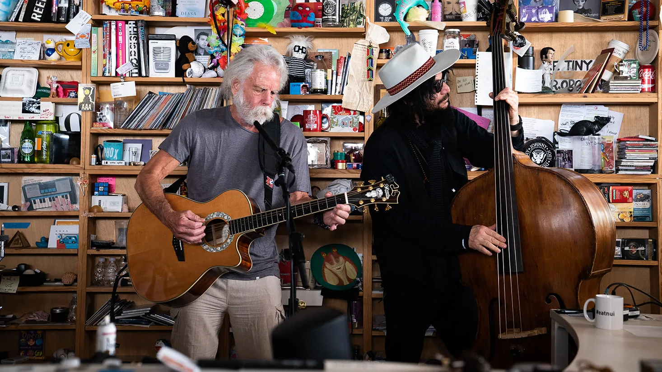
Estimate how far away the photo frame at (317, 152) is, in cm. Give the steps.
Endpoints: (319, 137), (319, 168)
True size ≈ 19.4 cm
Apparent size = 168 - 137 = 31 px
Focal length ≈ 520 px
Distance = focal length * true size / apparent size = 520 * 19.4 / 31 = 325.4 cm
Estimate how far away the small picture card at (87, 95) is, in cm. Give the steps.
Endpoints: (86, 83), (86, 111)
True size ≈ 18.0 cm
Apparent size = 111 - 83 = 28 px
Distance = focal length * true size / apparent size = 520 * 18.0 / 28 = 334.3 cm
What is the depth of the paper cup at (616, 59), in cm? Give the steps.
Endpoints: (625, 43), (601, 79)
True size ≈ 26.7 cm
Apparent size = sqrt((625 - 601)^2 + (79 - 43)^2) = 43 px
Distance = focal length * true size / apparent size = 520 * 26.7 / 43 = 322.9 cm
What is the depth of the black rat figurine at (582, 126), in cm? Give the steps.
Endpoints: (556, 134), (610, 118)
True size ≈ 35.0 cm
Apparent size = sqrt((610 - 556)^2 + (134 - 118)^2) = 56 px
Distance = focal length * true size / apparent size = 520 * 35.0 / 56 = 325.0 cm
